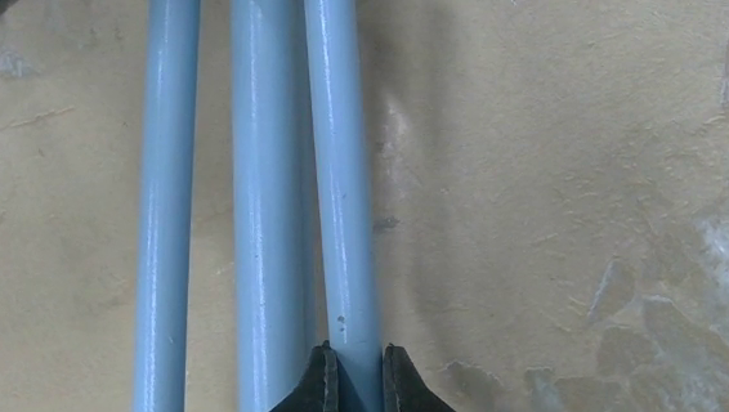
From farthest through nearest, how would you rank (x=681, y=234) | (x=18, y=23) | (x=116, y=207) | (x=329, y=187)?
(x=18, y=23) > (x=116, y=207) > (x=681, y=234) > (x=329, y=187)

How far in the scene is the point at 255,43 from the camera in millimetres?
150

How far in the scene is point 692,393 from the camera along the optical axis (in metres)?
0.164

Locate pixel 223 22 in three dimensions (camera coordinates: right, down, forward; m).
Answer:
(-0.057, -0.073, 0.227)

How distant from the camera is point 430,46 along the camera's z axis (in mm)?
200

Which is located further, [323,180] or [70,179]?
[70,179]

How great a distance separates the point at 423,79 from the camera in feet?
0.655

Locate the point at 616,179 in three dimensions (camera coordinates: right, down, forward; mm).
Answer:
(80, -8, 177)

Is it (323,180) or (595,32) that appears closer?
(323,180)

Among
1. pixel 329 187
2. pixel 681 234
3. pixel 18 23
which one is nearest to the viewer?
pixel 329 187

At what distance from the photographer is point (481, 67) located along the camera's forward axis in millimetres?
194

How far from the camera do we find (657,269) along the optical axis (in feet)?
0.560

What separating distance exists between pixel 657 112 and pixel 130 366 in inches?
8.42

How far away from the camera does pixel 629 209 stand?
17.5 centimetres

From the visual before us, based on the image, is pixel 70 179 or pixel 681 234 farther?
pixel 70 179

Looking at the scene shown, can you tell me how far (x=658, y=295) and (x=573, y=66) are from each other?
0.257ft

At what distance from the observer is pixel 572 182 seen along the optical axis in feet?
0.593

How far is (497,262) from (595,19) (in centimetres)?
8.6

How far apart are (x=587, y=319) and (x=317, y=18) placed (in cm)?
12.2

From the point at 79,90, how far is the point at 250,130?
13.7cm

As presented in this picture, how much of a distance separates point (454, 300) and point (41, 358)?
0.177 metres

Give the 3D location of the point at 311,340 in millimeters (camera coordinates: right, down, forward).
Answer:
(-14, 37, 151)

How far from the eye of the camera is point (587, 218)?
0.585 ft
